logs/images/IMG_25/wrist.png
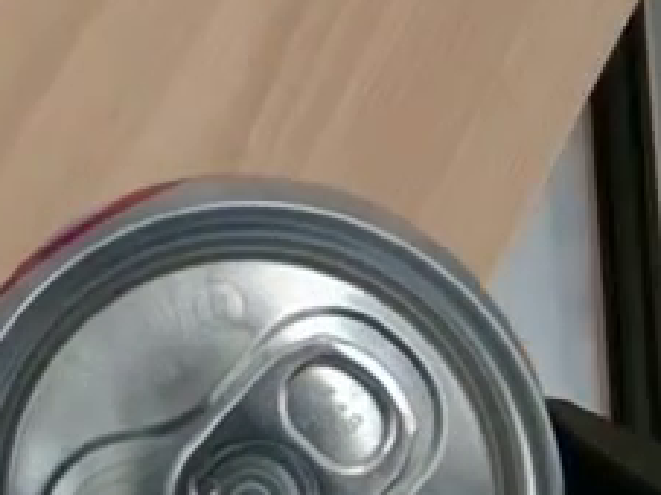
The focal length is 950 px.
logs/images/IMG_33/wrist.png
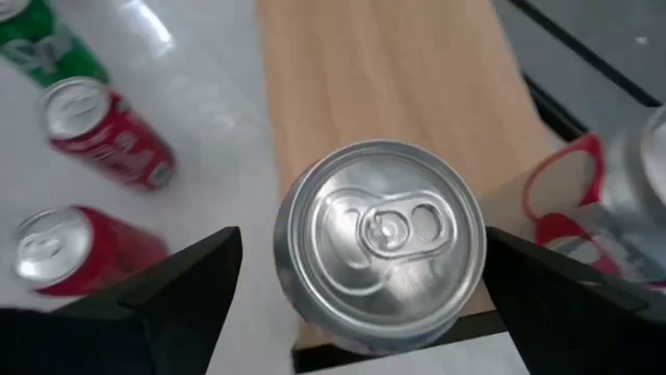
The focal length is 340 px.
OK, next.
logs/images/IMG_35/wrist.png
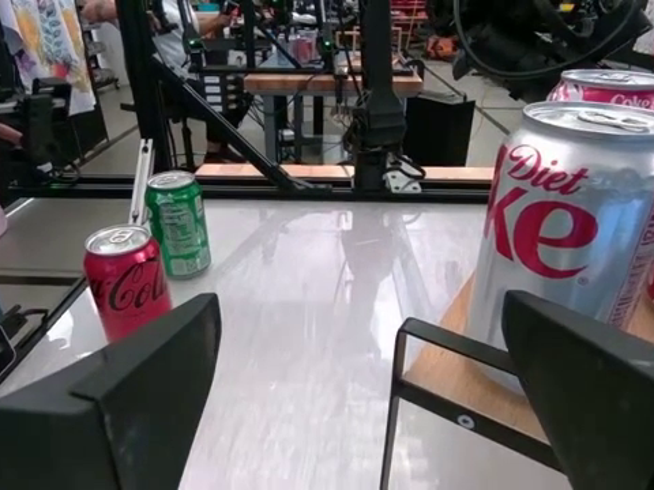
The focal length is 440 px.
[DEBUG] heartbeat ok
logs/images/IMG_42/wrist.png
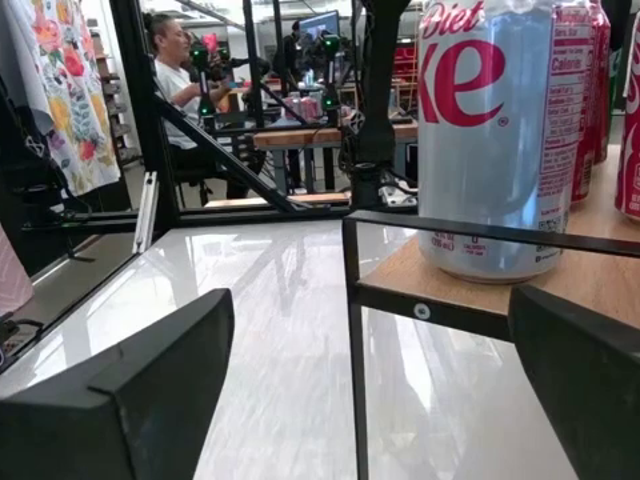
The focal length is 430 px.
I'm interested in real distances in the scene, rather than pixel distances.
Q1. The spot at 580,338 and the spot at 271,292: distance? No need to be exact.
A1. The spot at 271,292 lies at a distance from the spot at 580,338 of about 0.49 metres.

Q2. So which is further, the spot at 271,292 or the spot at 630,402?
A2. Between the spot at 271,292 and the spot at 630,402, the greater distance from the camera belongs to the spot at 271,292.

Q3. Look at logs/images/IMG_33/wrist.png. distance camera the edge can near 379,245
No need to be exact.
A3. Measured from the camera, the edge can near 379,245 is 0.09 metres away.

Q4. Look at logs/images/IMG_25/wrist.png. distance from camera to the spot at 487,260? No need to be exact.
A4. Measured from the camera, the spot at 487,260 is 0.31 metres away.

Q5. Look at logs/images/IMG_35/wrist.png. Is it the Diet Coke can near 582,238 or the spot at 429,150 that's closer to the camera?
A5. In the comparison between the Diet Coke can near 582,238 and the spot at 429,150, the closer to the camera is the Diet Coke can near 582,238.

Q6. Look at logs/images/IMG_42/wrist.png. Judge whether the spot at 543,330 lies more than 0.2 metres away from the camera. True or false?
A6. false

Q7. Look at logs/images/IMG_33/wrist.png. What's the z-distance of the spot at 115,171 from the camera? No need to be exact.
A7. Looking through the camera, the spot at 115,171 is about 0.30 metres away.

